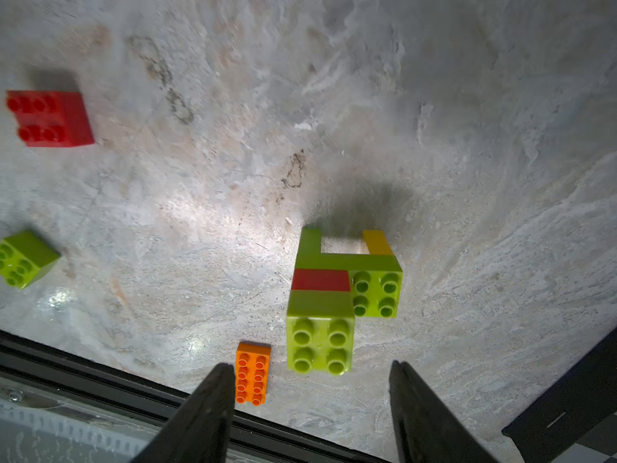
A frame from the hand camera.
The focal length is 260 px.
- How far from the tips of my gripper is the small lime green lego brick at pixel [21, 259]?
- 25.1 cm
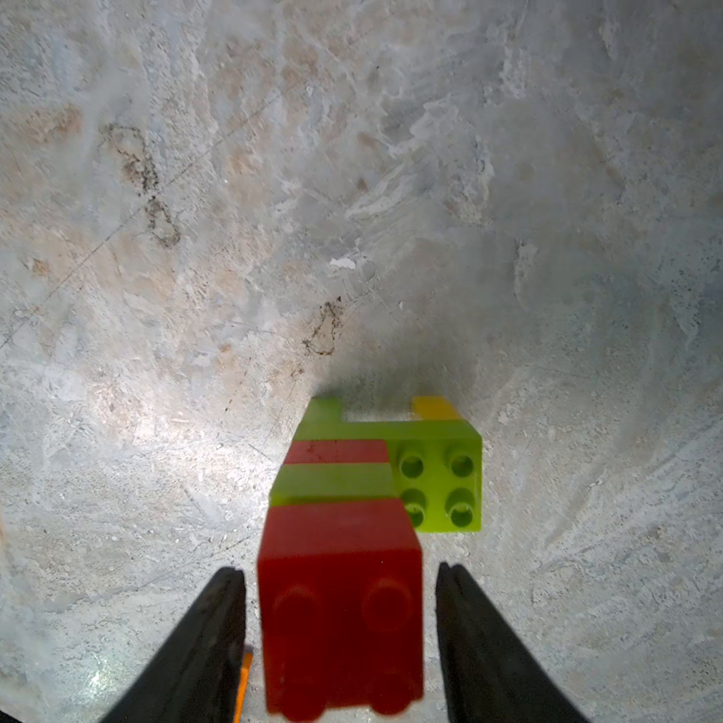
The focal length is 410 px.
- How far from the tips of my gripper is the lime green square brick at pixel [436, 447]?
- 5.6 cm
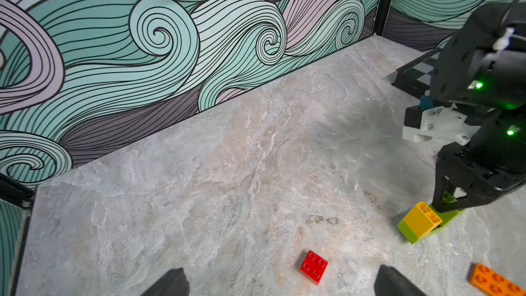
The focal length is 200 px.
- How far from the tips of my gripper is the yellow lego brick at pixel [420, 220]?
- 27.6 cm
